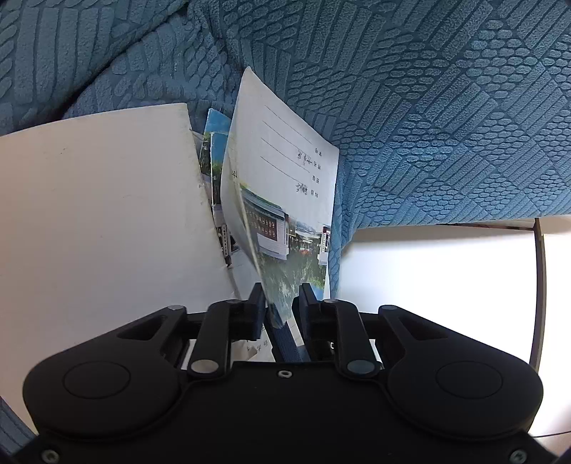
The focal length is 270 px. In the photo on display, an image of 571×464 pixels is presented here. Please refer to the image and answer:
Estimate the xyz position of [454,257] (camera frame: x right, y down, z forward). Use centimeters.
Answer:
(27.9, 4.1, 39.3)

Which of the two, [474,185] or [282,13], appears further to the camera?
[474,185]

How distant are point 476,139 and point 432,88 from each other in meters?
0.071

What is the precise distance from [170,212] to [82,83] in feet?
0.299

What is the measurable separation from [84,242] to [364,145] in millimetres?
242

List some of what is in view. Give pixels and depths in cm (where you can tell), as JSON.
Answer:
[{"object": "pale worktop", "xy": [446, 296], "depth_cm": 37.4}, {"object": "photo-cover notebook", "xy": [286, 200]}, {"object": "blue textured blanket", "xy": [428, 125], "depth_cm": 20.4}]

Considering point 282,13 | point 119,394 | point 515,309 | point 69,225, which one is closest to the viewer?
point 119,394

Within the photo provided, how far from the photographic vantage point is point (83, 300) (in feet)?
0.324

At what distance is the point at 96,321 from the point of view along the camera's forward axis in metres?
0.104

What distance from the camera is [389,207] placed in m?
0.320

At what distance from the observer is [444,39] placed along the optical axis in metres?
0.129

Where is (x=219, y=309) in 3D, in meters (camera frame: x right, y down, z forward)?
(-0.026, 0.029, 0.096)

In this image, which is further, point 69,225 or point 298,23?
point 298,23

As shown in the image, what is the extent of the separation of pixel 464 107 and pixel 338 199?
179mm

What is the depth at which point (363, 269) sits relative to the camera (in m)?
0.457

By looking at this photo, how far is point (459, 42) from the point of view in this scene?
126 millimetres

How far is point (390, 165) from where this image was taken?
10.28 inches

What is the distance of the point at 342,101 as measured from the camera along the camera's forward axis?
207mm
